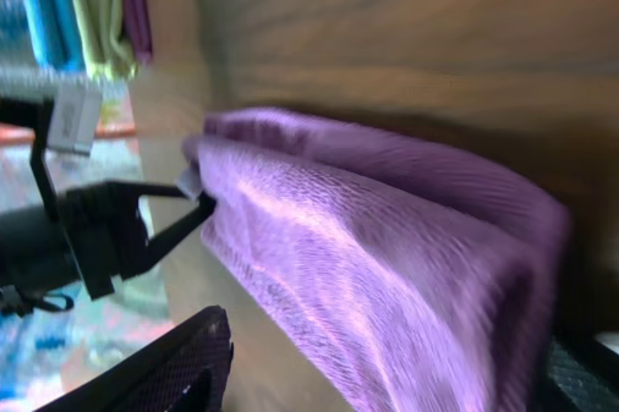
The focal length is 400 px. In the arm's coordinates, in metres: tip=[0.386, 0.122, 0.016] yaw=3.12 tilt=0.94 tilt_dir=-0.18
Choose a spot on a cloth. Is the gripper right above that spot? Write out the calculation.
Cloth: at (388, 240)
Spot straight below the gripper: (406, 318)
Gap right in the picture ≈ -0.004 m
Gap up in the picture ≈ 0.022 m
Picture right, in the arm's axes = (cos(yaw), sin(yaw)) = (cos(3.12), sin(3.12)) = (-1.000, 0.022)
Picture up, in the arm's axes = (-sin(yaw), cos(yaw)) = (-0.022, -1.000)
Move = gap right × picture right + gap up × picture up = -0.004 × (-1.000, 0.022) + 0.022 × (-0.022, -1.000) = (0.004, -0.022) m
Goal = tip + move = (0.386, 0.122) + (0.004, -0.022) = (0.390, 0.100) m
Distance to move = √(0.004² + (-0.022)²) = 0.022 m
Lined up (within 0.02 m)? 0.022 ≥ 0.02, so no
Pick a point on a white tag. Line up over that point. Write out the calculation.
White tag: at (77, 100)
Spot straight below the gripper: (406, 318)
Gap right in the picture ≈ -0.248 m
Gap up in the picture ≈ 0.042 m
Picture right, in the arm's axes = (cos(yaw), sin(yaw)) = (cos(3.12), sin(3.12)) = (-1.000, 0.022)
Picture up, in the arm's axes = (-sin(yaw), cos(yaw)) = (-0.022, -1.000)
Move = gap right × picture right + gap up × picture up = -0.248 × (-1.000, 0.022) + 0.042 × (-0.022, -1.000) = (0.247, -0.047) m
Goal = tip + move = (0.386, 0.122) + (0.247, -0.047) = (0.633, 0.075) m
Distance to move = √(0.247² + (-0.047)²) = 0.251 m
Lined up before the move (within 0.02 m)? 0.251 ≥ 0.02, so no
